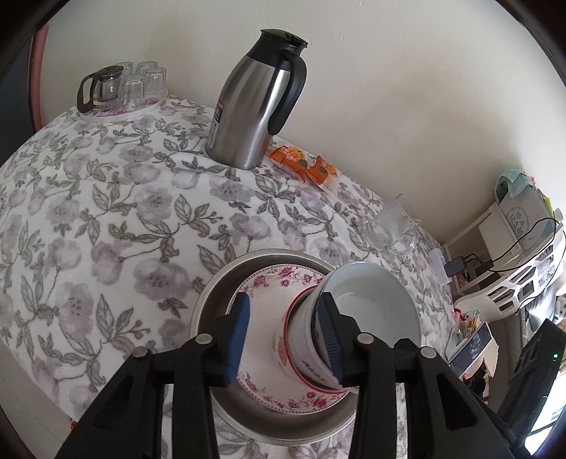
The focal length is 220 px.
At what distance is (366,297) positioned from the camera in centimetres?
19.2

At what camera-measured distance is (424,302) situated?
43.2 cm

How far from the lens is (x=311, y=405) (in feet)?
0.597

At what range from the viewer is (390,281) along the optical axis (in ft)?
0.627

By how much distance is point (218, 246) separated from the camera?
302mm

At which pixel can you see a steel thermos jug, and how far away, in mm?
[255, 102], 297 mm

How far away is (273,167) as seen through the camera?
449 mm

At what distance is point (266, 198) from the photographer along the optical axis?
0.378m

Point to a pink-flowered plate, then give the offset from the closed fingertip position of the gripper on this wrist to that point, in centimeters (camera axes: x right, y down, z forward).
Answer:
(268, 282), offset (-1.6, 1.4, 13.1)

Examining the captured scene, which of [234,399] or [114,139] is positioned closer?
[234,399]

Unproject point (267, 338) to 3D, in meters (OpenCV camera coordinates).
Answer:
(-0.017, 0.112, 0.236)

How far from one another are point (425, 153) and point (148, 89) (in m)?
0.768

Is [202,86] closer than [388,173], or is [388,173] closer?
[202,86]

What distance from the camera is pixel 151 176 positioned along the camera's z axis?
302 mm

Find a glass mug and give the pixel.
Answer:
(393, 226)

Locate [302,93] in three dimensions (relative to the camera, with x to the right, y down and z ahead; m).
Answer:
(0.051, -0.381, 0.454)

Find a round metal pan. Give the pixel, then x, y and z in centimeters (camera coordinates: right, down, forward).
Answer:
(219, 293), at (-6.4, 5.2, 21.2)

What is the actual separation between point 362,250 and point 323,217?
103 mm

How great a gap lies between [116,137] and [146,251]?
0.294 meters

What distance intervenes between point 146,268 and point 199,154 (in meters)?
0.252

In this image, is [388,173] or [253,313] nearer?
[253,313]
